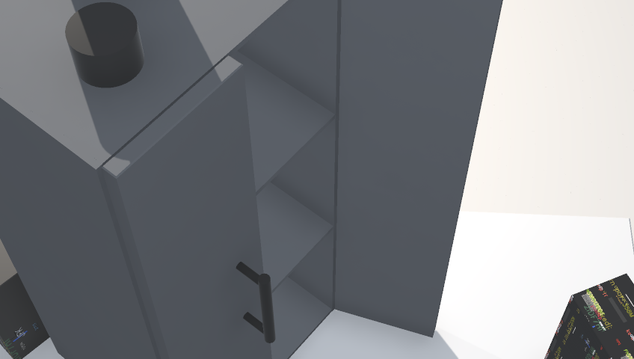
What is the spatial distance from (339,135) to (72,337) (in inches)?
14.93

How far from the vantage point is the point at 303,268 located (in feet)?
4.069

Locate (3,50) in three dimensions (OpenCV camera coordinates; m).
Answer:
(-0.220, -0.090, 0.731)

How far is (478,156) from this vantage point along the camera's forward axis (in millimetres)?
2179

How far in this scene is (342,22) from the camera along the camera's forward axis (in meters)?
0.843

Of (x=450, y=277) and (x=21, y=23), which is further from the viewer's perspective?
(x=450, y=277)

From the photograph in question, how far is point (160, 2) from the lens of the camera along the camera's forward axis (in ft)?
2.481

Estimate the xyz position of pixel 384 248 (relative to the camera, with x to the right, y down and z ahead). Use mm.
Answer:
(72, 74, 1114)

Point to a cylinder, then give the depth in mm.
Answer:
(105, 44), 690 mm

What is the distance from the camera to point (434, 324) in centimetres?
121.9

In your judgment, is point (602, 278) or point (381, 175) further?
point (602, 278)

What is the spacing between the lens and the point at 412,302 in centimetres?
119.3

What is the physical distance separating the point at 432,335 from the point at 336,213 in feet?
0.801

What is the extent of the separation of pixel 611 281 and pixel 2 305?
0.647 m

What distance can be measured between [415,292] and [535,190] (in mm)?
1024

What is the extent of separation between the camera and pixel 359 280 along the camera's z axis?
119.1 centimetres

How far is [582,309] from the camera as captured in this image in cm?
103.7

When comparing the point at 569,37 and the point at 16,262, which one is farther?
the point at 569,37
